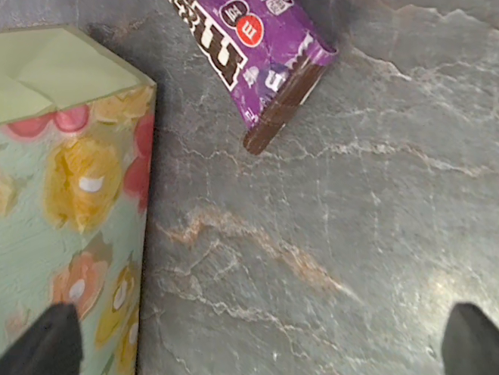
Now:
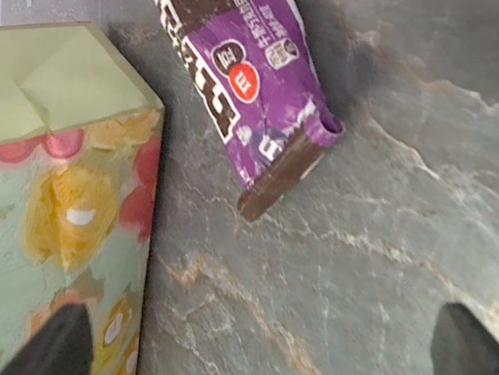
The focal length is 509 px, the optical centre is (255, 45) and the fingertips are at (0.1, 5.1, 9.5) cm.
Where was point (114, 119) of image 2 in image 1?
[114, 95]
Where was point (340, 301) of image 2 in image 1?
[338, 202]
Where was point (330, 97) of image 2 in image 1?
[320, 33]
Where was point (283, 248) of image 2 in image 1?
[283, 176]
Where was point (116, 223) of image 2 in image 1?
[121, 190]
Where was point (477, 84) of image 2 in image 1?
[433, 1]
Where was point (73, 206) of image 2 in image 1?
[84, 174]
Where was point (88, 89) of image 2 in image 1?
[81, 76]
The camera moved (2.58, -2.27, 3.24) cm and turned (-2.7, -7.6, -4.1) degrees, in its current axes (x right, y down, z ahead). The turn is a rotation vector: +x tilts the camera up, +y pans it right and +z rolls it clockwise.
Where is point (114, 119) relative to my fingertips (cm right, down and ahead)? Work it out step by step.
Match in image 1: (114, 95)
Lens distortion: small
With the camera's turn undone = (114, 95) rotated by (2.7, 7.6, 4.1) degrees = (183, 62)
Shift in x = 183 - 114 = 69 px
Pixels from centre = 183 - 255 = -72 px
Depth = (focal length * move right - pixels from centre * move ahead) / shift = (509 * 2.58 - (-72) * 3.24) / 69 = (1313.22 - (-233.28)) / 69 = 1546.5 / 69 = 22.4 cm
Right of the camera ≈ -6.2 cm
Down from the camera ≈ 3.0 cm
From the fingertips = (right, down, depth) - fingertips = (-6.2, 3.0, 22.4) - (0.1, 5.1, 9.5) = (-6.3, -2.1, 12.9) cm
Between the fingers? no
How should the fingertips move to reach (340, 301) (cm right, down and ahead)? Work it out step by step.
Match in image 1: (338, 202)
Lens distortion: small
With the camera's turn undone = (338, 202) rotated by (2.7, 7.6, 4.1) degrees = (397, 188)
Shift in y = 188 - 301 = -113 px
Pixels from centre = 188 - 45 = 143 px
Depth = (focal length * move down - pixels from centre * move ahead) / shift = (509 * (-2.27) - 143 * 3.24) / (-113) = (-1155.43 - 463.32) / (-113) = -1618.75 / (-113) = 14.3 cm
Right of the camera ≈ 2.4 cm
Down from the camera ≈ 6.7 cm
From the fingertips = (right, down, depth) - fingertips = (2.4, 6.7, 14.3) - (0.1, 5.1, 9.5) = (2.3, 1.6, 4.8) cm
Between the fingers? no
